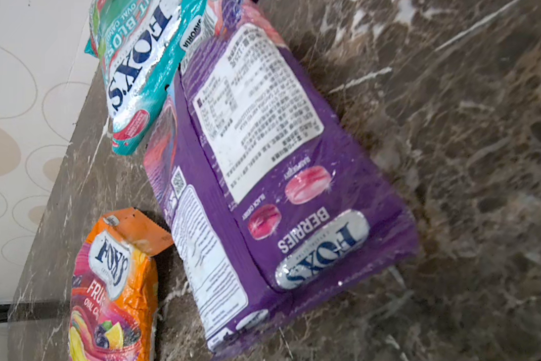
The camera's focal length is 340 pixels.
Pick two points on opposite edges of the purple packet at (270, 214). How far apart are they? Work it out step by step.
True size ≈ 13.2 cm
Edge pixels: (183, 63), (320, 302)
Apparent size = √((320 − 183)² + (302 − 63)²) = 275 px
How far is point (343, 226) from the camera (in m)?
0.12
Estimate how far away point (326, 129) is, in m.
0.13
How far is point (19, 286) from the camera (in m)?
0.66
